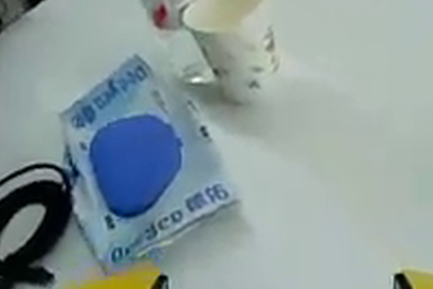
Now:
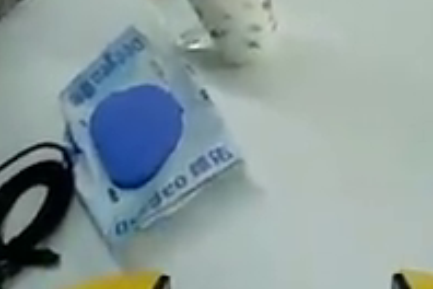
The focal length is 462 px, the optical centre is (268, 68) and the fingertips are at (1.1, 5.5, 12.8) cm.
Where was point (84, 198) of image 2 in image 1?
[80, 221]
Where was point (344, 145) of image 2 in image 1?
[337, 191]
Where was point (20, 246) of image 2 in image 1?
[15, 263]
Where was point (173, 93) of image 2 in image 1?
[173, 125]
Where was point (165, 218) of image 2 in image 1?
[160, 249]
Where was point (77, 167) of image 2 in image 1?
[75, 190]
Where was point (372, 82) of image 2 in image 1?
[368, 130]
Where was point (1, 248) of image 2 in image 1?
out of view
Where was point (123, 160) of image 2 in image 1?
[121, 188]
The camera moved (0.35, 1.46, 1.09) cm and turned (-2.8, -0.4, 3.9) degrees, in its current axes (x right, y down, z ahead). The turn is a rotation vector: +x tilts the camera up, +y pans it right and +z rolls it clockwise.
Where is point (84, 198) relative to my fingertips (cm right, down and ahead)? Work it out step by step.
In image 1: (80, 221)
Lens distortion: too large to triangulate
Estimated depth ≈ 30.1 cm
Right of the camera ≈ -13.1 cm
Down from the camera ≈ 9.2 cm
Offset = (right, down, depth) - fingertips = (-13.1, 9.2, 30.1) - (1.1, 5.5, 12.8) = (-14.2, 3.7, 17.3) cm
Would the fingertips close on that exact spot? no
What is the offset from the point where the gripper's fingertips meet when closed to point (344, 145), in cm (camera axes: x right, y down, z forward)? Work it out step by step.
In image 1: (337, 191)
Lens distortion: too large to triangulate
Estimated depth ≈ 28.1 cm
Right of the camera = (x - centre x) * depth / focal length = (344 - 268) * 28.1 / 462 = 4.6 cm
Down from the camera = (y - centre y) * depth / focal length = (145 - 68) * 28.1 / 462 = 4.7 cm
Offset = (right, down, depth) - fingertips = (4.6, 4.7, 28.1) - (1.1, 5.5, 12.8) = (3.5, -0.8, 15.3) cm
Would the fingertips close on that exact spot? no
